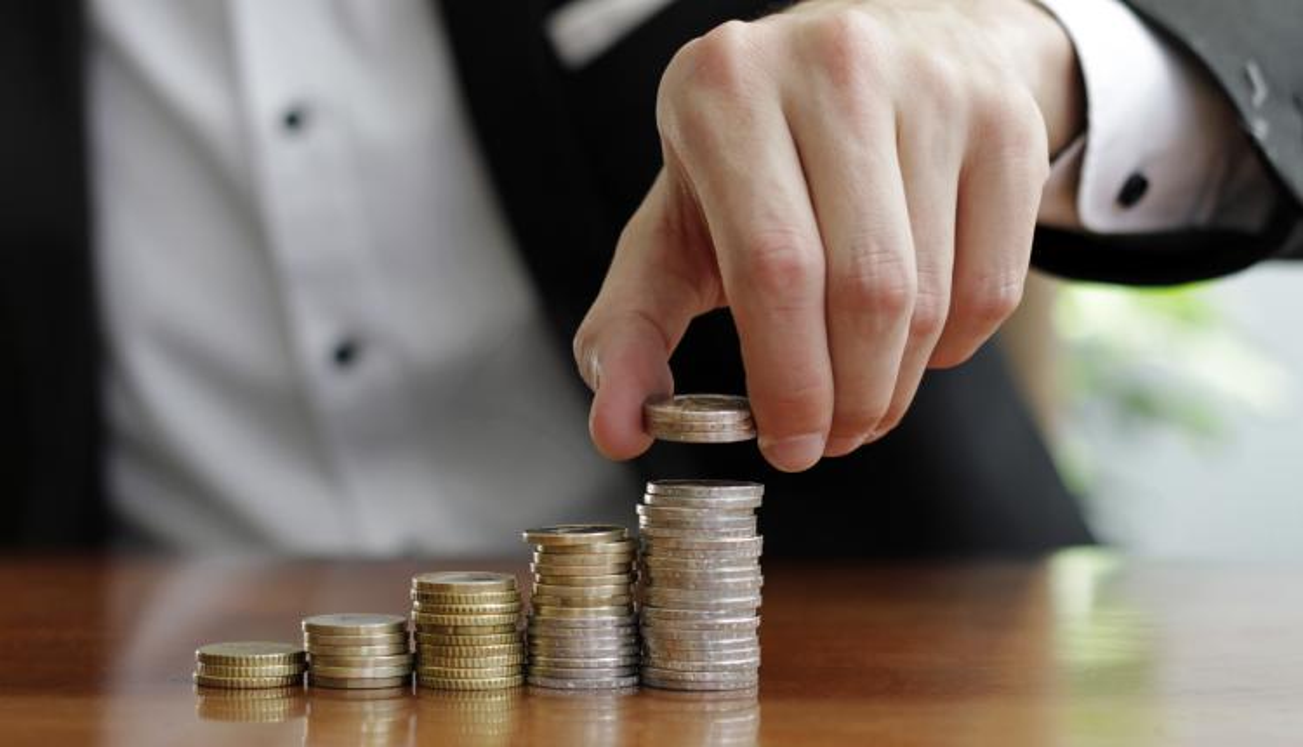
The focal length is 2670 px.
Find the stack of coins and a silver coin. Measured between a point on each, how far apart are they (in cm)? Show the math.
Stack of coins: pixel (701, 584), depth ≈ 58.0 cm
Silver coin: pixel (702, 683), depth ≈ 57.1 cm
Gap across the image ≈ 2.1 cm
Depth gap = 58.0 - 57.1 = 0.9 cm
Distance = sqrt(gap across the image^2 + depth gap^2) = sqrt(2.1^2 + 0.9^2) = 2.3 cm
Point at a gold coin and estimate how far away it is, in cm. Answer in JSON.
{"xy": [251, 654], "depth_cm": 57.3}
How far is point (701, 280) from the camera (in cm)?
65.2
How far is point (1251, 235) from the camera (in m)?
0.844
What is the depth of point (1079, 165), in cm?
78.0
